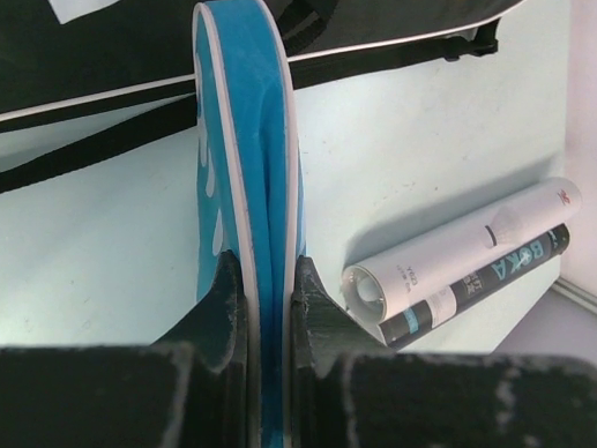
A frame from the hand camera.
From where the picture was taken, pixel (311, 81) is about 13.2 in away.
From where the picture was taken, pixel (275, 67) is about 5.1 in away.
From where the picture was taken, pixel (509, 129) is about 22.0 in away.
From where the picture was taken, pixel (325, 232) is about 17.2 in away.
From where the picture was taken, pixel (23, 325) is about 11.6 in away.
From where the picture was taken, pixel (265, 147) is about 4.9 in away.
